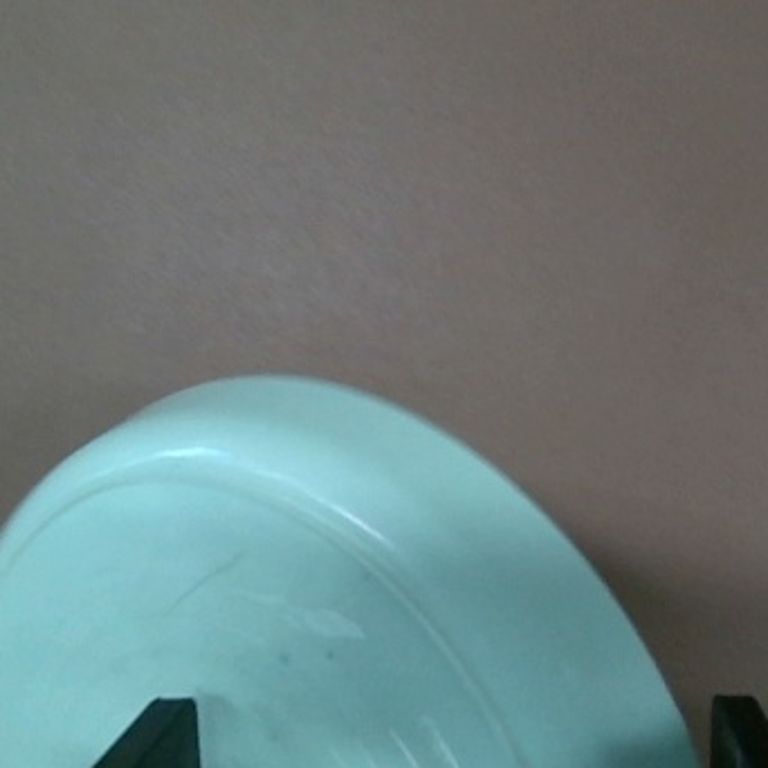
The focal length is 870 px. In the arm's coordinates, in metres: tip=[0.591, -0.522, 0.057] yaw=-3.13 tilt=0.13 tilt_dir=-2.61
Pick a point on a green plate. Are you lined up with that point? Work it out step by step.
Green plate: at (322, 625)
Spot straight below the gripper: (455, 716)
Offset right in the image ~ -0.023 m
Offset up in the image ~ 0.023 m
Image right, in the arm's axes = (cos(yaw), sin(yaw)) = (cos(-3.13), sin(-3.13)) = (-1.000, -0.012)
Image up, in the arm's axes = (-sin(yaw), cos(yaw)) = (0.012, -1.000)
Move = offset right * image right + offset up * image up = -0.023 * (-1.000, -0.012) + 0.023 * (0.012, -1.000) = (0.023, -0.023) m
Target = tip + move = (0.591, -0.522) + (0.023, -0.023) = (0.614, -0.545) m
Distance to move = sqrt(0.023**2 + (-0.023)**2) = 0.033 m
Lined up (within 0.02 m)? 0.033 >= 0.02, so no
